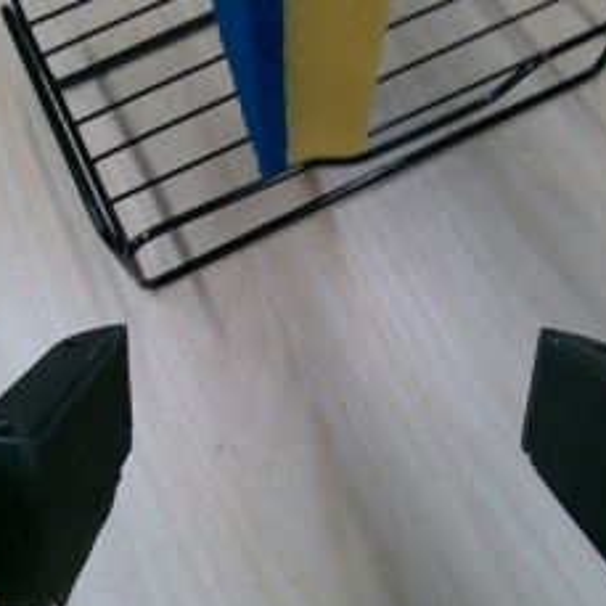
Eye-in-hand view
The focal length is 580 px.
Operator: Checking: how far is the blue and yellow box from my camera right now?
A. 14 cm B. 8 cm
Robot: A.
